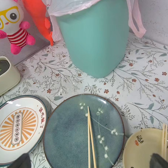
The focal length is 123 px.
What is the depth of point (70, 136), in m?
0.339
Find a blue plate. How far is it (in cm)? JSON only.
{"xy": [68, 136], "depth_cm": 34.0}
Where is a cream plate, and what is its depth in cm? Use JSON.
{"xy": [144, 155], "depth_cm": 29.9}
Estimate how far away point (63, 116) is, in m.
0.369
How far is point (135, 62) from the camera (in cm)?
48.4
